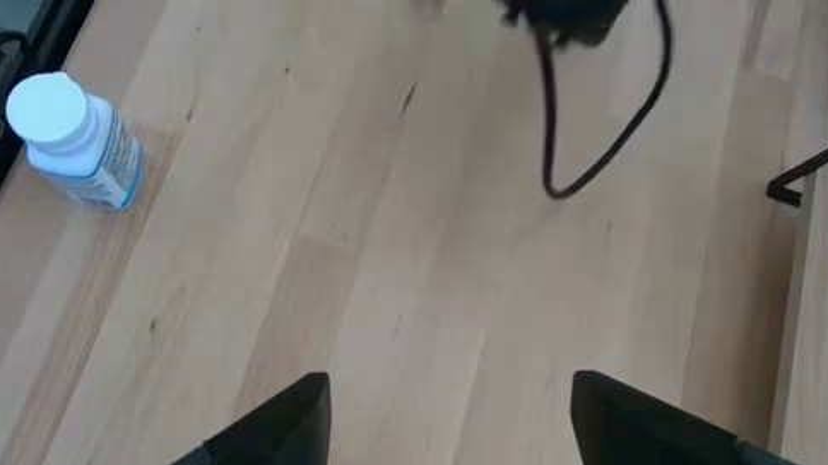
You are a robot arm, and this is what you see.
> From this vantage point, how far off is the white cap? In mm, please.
~289 millimeters
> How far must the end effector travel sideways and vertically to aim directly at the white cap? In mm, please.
Left by 196 millimeters / up by 46 millimeters
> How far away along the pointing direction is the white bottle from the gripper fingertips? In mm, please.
~220 millimeters
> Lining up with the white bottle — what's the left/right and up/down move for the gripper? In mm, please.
Left by 187 millimeters / up by 28 millimeters
